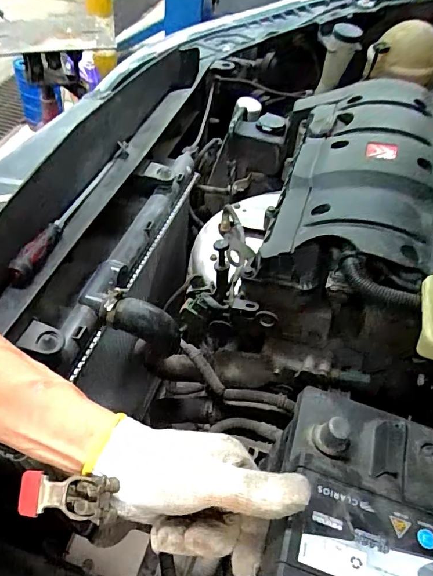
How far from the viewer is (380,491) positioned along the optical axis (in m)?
0.259

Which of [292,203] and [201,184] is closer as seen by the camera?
[292,203]

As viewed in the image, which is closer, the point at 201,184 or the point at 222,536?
the point at 222,536

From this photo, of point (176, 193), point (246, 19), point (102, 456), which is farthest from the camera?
point (246, 19)

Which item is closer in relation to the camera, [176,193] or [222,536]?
[222,536]

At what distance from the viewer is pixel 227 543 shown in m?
0.257

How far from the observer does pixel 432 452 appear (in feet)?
0.933

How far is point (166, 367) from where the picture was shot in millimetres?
604

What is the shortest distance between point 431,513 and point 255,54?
1.008 m

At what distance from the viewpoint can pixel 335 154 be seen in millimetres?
591

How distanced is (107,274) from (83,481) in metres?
0.318

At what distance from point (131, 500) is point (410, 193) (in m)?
0.458

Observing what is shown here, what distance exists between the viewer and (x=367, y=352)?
530 millimetres

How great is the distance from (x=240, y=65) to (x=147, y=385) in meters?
0.774

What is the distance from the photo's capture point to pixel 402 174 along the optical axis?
54.7cm

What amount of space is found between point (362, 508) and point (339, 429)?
0.175ft

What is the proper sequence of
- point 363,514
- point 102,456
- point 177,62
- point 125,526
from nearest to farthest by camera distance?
point 363,514 < point 102,456 < point 125,526 < point 177,62

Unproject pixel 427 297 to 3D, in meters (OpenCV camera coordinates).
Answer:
(0.154, 0.010, 0.326)

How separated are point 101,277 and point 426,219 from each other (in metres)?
0.383

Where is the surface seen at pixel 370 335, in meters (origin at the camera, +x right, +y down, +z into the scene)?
(0.181, 0.061, 0.514)

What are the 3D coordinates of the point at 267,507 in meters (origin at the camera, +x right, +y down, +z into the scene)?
(0.030, 0.129, 0.231)

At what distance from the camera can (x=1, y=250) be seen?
1.495ft

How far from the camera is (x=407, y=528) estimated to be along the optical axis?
0.246 meters
